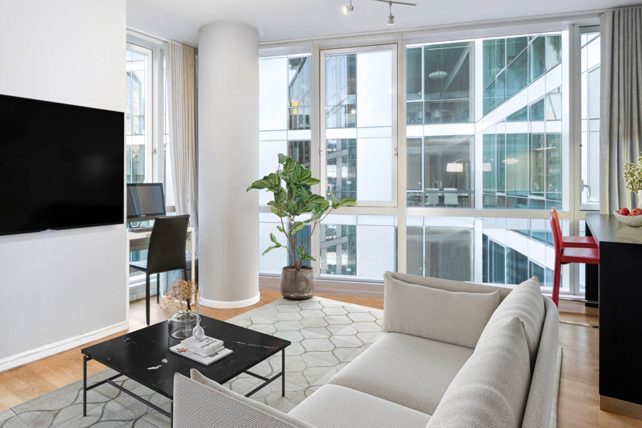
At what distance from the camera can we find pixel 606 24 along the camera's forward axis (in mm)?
4087

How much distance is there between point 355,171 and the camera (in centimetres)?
492

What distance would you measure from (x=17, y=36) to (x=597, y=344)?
15.1 feet

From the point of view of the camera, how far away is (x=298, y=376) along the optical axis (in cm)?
292

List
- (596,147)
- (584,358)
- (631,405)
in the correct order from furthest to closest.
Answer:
(596,147) > (584,358) > (631,405)

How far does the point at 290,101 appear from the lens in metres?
5.01

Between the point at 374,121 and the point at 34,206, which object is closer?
the point at 34,206

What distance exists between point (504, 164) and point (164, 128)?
3475 mm

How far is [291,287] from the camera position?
4.56 meters

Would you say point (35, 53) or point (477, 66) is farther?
point (477, 66)

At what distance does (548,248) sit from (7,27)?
4.84 m

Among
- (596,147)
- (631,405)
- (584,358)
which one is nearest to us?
(631,405)

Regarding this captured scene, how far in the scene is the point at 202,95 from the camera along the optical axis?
432 centimetres

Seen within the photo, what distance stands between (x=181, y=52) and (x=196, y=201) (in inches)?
65.2

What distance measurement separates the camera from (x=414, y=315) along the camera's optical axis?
2.55 m

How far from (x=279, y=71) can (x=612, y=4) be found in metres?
3.15

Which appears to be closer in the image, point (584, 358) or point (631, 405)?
point (631, 405)

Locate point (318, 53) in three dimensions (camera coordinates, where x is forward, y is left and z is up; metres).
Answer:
(4.82, 0.04, 1.77)

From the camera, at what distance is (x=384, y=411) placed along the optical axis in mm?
1751

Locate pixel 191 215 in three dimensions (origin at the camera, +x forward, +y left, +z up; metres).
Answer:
(4.89, 1.44, 0.00)

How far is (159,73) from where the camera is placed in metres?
4.57

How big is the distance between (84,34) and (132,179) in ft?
5.25

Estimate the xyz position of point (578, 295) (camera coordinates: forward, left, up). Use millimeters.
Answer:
(4550, -2344, -714)
